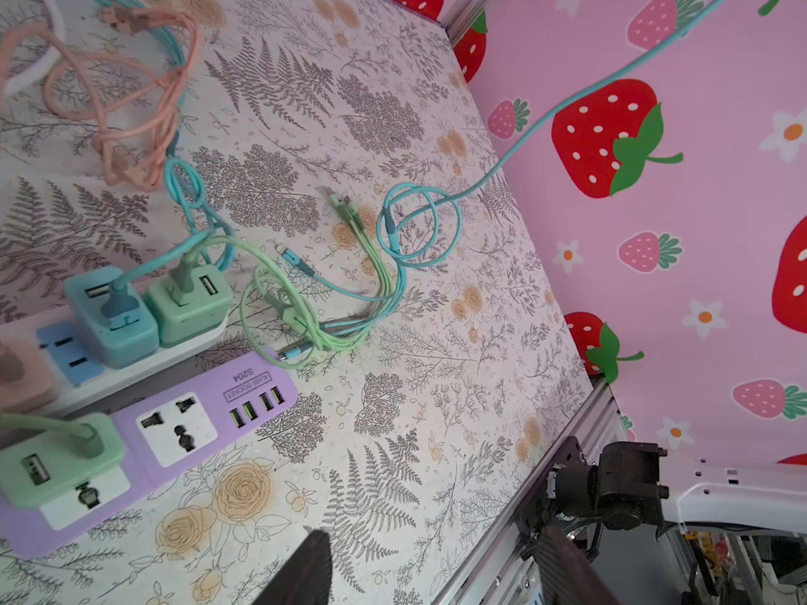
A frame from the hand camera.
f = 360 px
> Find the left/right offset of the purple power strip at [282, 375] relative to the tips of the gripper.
Left 12 centimeters.
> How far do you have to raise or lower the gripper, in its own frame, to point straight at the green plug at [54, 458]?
Down 3 centimeters.
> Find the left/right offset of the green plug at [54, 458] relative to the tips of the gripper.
Left 17 centimeters.
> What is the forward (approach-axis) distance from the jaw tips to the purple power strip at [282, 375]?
18 centimeters.
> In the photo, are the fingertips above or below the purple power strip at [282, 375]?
Below.
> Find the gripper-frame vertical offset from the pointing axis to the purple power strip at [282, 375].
Down 6 centimeters.
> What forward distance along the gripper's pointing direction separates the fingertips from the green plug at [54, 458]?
6 centimeters.
